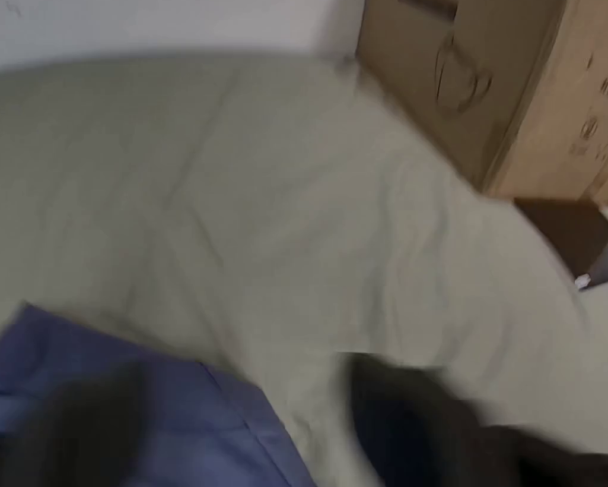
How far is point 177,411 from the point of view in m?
0.18

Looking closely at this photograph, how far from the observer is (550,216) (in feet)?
1.39

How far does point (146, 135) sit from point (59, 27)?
594 millimetres

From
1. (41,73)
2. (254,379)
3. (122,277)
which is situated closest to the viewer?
(254,379)

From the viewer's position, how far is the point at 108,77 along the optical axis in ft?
1.70

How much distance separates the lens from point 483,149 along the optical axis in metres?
0.41

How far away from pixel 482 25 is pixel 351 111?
0.827 feet

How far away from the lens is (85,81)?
49.8cm

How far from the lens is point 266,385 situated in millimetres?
212

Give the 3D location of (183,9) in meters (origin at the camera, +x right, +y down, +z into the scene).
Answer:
(-0.273, -0.560, 0.640)

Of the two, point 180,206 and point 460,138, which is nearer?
point 180,206

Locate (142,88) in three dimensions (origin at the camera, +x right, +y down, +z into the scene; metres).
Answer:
(-0.272, -0.265, 0.490)

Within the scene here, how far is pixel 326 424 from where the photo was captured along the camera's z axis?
0.20 m

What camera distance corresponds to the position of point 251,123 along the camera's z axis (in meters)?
0.44

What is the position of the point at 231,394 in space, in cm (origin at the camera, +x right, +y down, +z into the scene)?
(-4.3, 9.7, 19.9)

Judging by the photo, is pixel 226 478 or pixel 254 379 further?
pixel 254 379

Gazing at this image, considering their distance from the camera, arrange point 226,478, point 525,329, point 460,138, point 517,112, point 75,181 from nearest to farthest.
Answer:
point 226,478, point 525,329, point 75,181, point 517,112, point 460,138

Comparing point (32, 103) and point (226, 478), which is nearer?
point (226, 478)

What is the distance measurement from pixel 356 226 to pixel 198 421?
22.8cm

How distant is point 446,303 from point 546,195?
31.0 centimetres

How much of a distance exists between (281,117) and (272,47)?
430mm

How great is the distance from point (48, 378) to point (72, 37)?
0.85 metres

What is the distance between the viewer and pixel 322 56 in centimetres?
74.8
